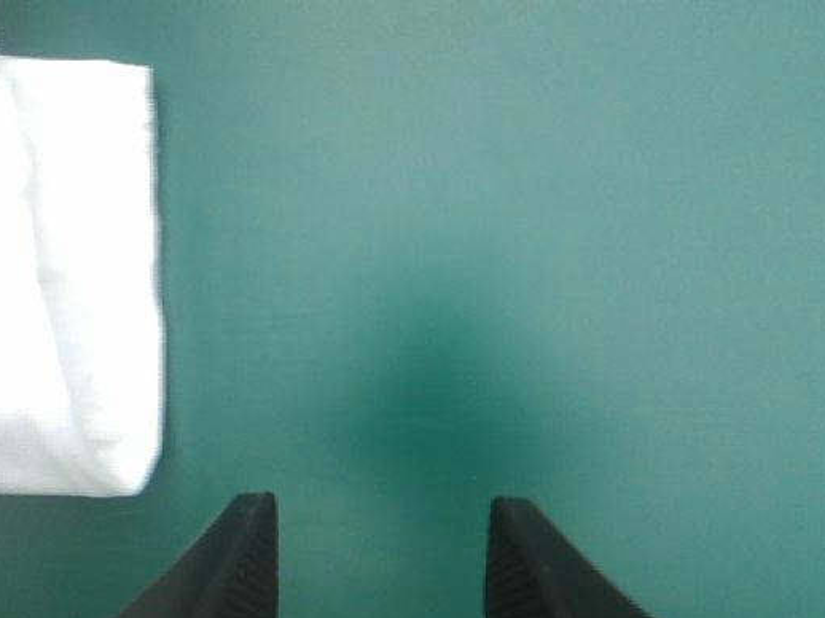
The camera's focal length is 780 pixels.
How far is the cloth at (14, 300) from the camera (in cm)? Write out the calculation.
Real size ≈ 12.5 cm
Opposite edges: (14, 59), (14, 492)
Apparent size = 492 − 59 = 433 px
Distance = focal length × real size ÷ apparent size = 780 × 12.5 ÷ 433 = 22.5 cm
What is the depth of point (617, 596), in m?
0.090
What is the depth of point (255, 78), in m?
0.227
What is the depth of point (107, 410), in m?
0.227
